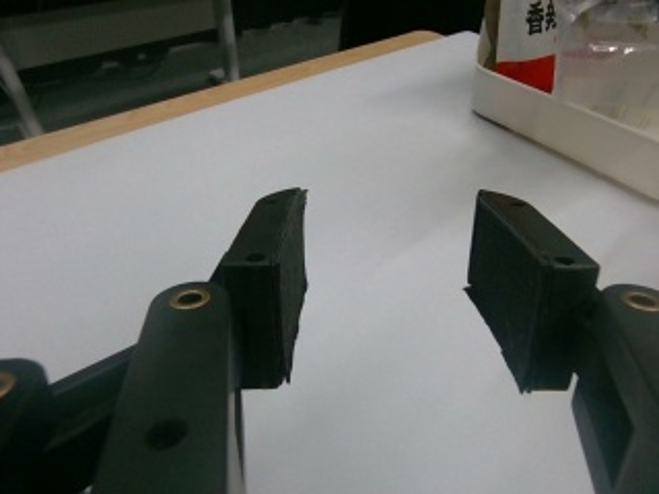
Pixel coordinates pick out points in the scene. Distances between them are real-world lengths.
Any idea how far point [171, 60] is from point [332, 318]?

218.6 cm

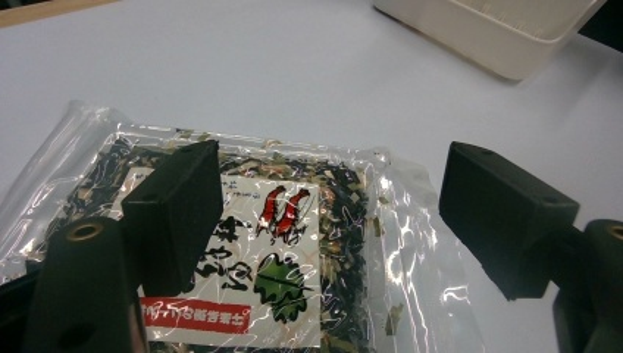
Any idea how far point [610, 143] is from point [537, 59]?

10.6 cm

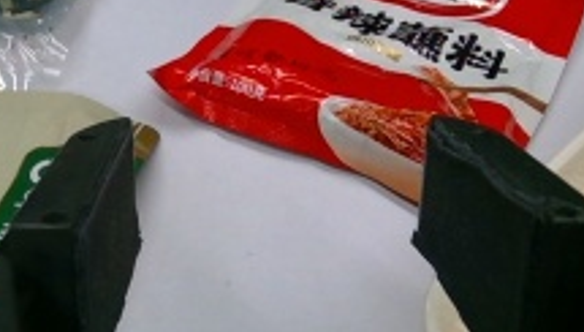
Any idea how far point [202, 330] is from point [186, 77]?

10.6 cm

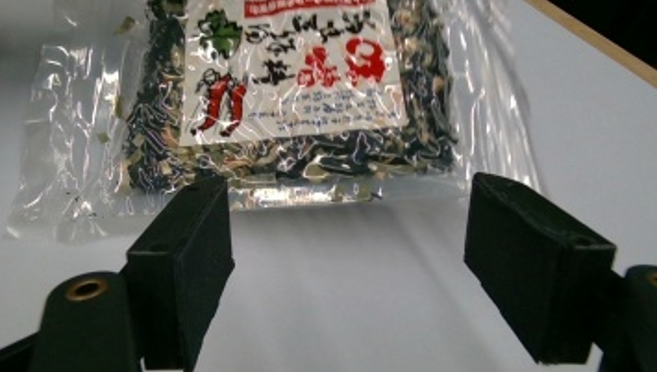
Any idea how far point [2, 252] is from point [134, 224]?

6.1 cm

